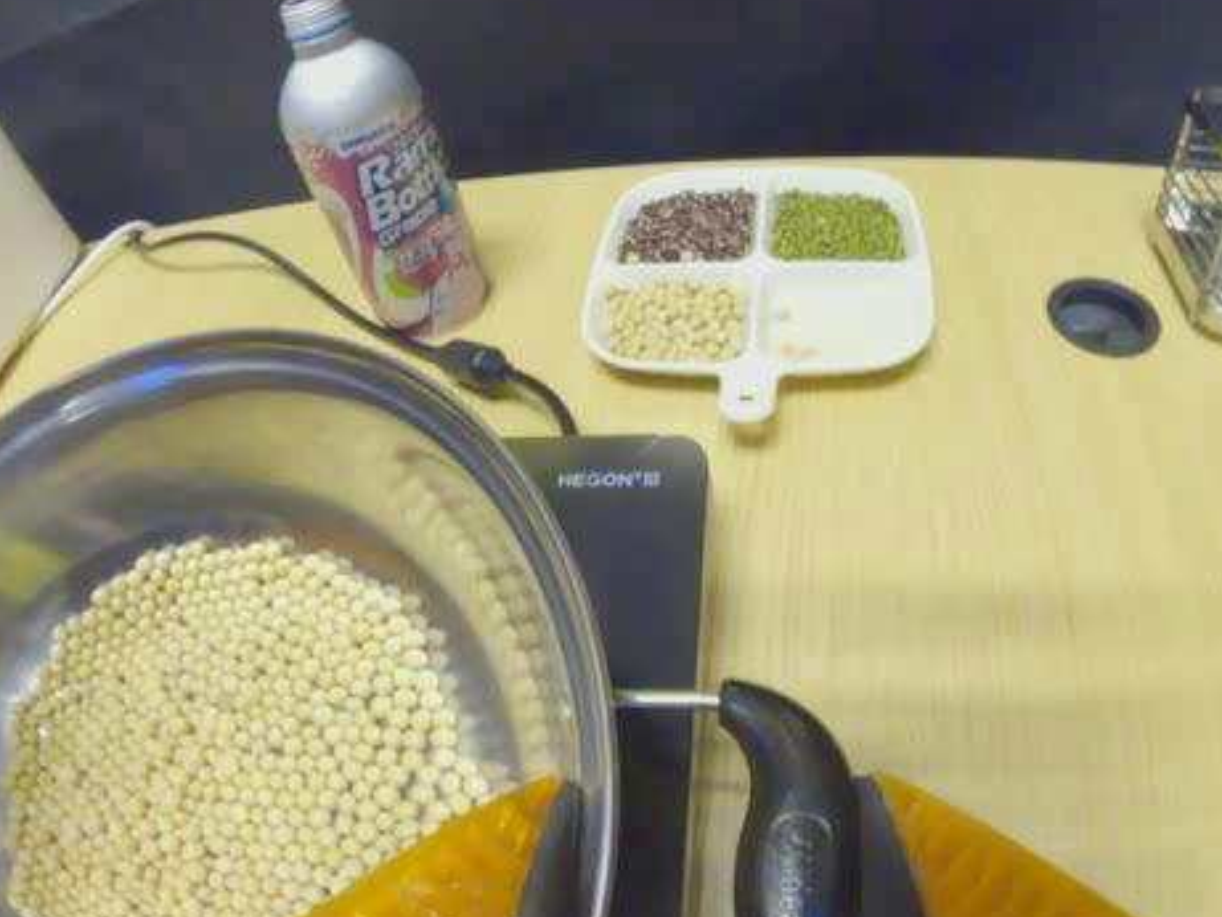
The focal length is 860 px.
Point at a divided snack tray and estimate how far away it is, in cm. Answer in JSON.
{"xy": [831, 308], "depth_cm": 37.6}
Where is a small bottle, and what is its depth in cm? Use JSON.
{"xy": [359, 131], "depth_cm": 31.9}
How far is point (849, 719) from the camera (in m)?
0.262
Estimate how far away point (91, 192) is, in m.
0.623
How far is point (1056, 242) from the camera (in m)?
0.406
